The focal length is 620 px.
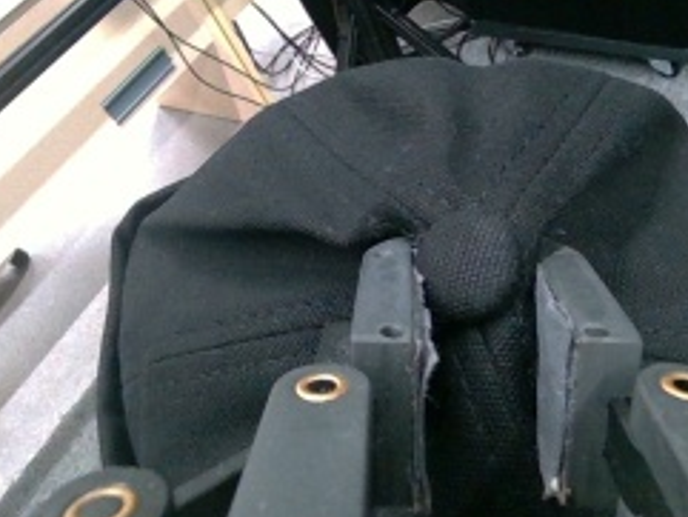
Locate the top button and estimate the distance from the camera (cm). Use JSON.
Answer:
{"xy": [472, 261], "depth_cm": 10.3}

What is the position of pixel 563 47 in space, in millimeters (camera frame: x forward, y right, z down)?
(1569, 577, -555)

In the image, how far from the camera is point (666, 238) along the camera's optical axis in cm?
12.4

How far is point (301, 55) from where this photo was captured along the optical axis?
1.931 meters

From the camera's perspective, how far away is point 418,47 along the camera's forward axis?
1557 millimetres

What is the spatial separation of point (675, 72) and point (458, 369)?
1601 millimetres

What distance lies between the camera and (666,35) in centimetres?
134.0

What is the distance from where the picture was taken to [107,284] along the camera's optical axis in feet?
5.719

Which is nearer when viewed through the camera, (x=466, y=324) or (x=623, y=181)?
(x=466, y=324)

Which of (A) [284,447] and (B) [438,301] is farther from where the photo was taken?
(B) [438,301]

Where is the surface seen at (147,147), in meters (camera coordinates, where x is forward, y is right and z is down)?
(2.066, -0.627, -0.360)

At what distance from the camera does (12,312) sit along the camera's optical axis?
5.988ft

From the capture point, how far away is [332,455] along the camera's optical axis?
0.062 metres

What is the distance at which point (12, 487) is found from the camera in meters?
1.456

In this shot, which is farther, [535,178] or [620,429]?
[535,178]

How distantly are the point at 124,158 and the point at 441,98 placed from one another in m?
2.086

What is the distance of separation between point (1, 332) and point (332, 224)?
6.292 ft

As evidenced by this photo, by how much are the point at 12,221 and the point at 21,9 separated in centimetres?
43.9
